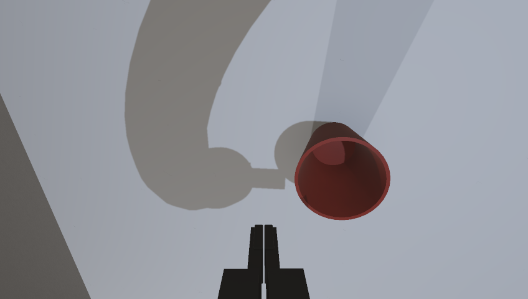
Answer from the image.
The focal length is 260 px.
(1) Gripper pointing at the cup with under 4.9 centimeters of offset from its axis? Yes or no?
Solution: no
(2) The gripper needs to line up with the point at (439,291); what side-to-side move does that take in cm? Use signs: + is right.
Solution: +24.1
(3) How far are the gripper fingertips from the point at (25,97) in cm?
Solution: 40.7
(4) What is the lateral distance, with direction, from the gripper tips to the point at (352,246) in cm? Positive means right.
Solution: +12.1
